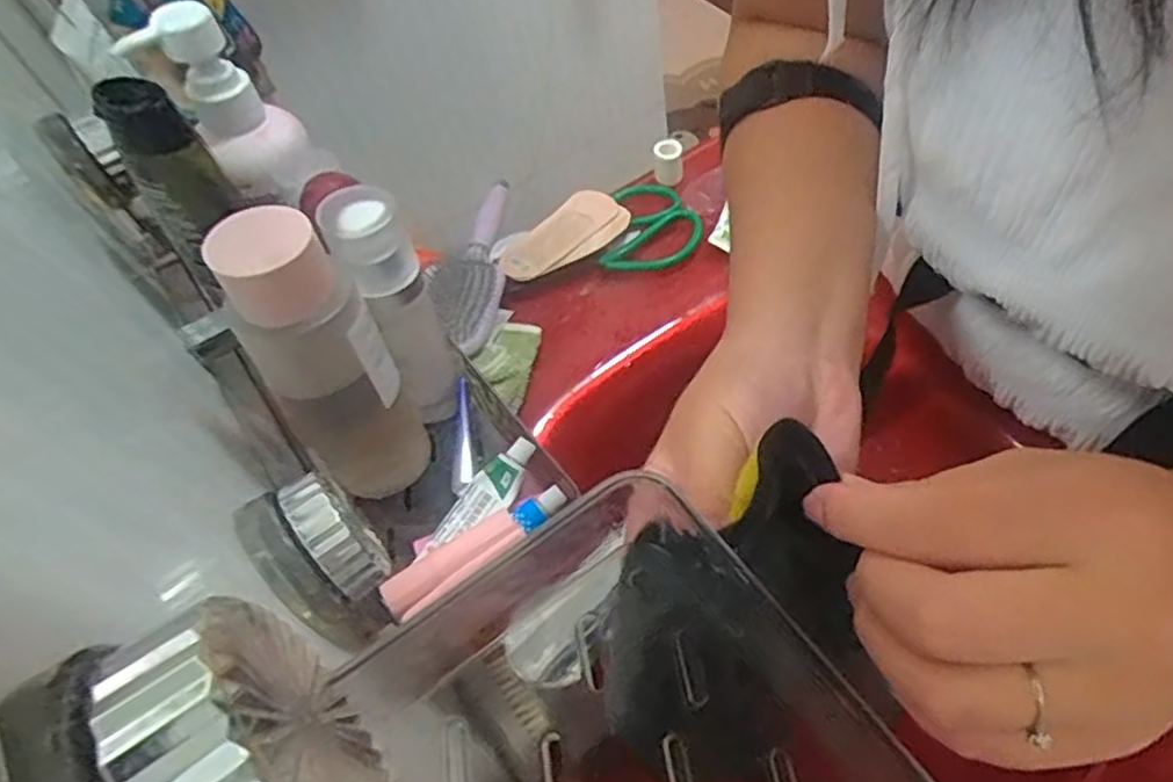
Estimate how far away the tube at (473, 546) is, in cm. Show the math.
Endpoints: (386, 606), (559, 488)
True size ≈ 9.8 cm
Size in the image = sqrt((559 - 386)^2 + (606 - 488)^2) = 209 px
Focal length ≈ 740 px
Depth = focal length * true size / size in the image = 740 * 9.8 / 209 = 34.7 cm
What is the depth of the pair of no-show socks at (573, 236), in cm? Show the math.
Endpoints: (510, 279), (615, 200)
True size ≈ 12.3 cm
Size in the image = sqrt((615 - 510)^2 + (279 - 200)^2) = 131 px
Depth = focal length * true size / size in the image = 740 * 12.3 / 131 = 69.5 cm
